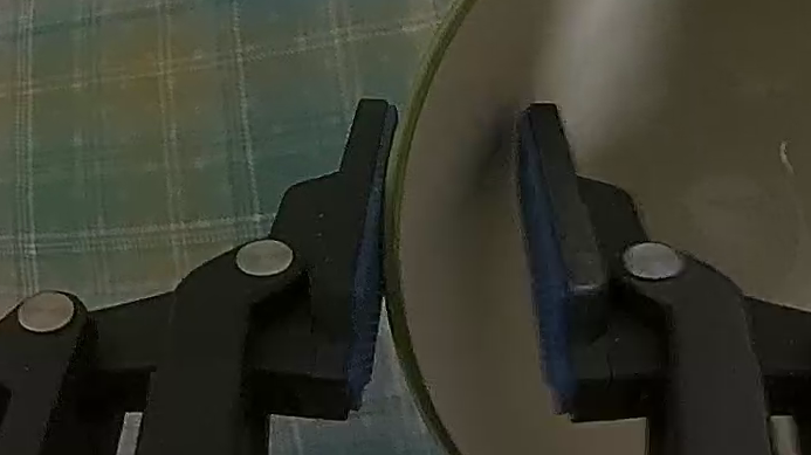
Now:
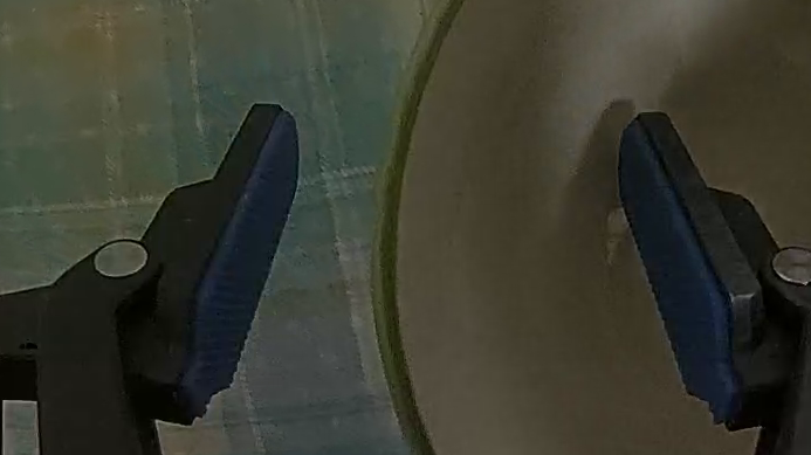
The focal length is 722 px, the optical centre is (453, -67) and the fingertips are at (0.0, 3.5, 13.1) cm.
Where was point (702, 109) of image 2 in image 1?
[680, 137]
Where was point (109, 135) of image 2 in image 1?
[170, 167]
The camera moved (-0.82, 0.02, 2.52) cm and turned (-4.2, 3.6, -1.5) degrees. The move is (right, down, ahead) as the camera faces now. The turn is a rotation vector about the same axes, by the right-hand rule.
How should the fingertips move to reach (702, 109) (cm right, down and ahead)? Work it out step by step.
Match in image 1: (680, 137)
Lens distortion: large, but it has little effect on this depth
Corrected for the turn = (680, 137) rotated by (4.2, -3.6, 1.5) degrees = (623, 83)
Shift in x = 623 − 702 = -79 px
Pixels from centre = 623 − 453 = 170 px
Depth = (focal length × move right − pixels from centre × move ahead) ÷ shift = (722 × (-0.82) − 170 × 2.52) ÷ (-79) = (-592.04 − 428.4) ÷ (-79) = -1020.44 ÷ (-79) = 12.9 cm
Right of the camera ≈ 4.7 cm
Down from the camera ≈ 3.3 cm
Offset = (right, down, depth) − fingertips = (4.7, 3.3, 12.9) − (0.0, 3.5, 13.1) = (4.7, -0.2, -0.2) cm
If I closed now, would that point be between the fingertips? maybe
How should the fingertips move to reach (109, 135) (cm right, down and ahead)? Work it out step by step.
Match in image 1: (170, 167)
Lens distortion: too large to triangulate
Depth ≈ 16.5 cm
Right of the camera ≈ -8.8 cm
Down from the camera ≈ 5.2 cm
Offset = (right, down, depth) − fingertips = (-8.8, 5.2, 16.5) − (0.0, 3.5, 13.1) = (-8.8, 1.7, 3.4) cm
If I closed now, would that point be between the fingertips? no
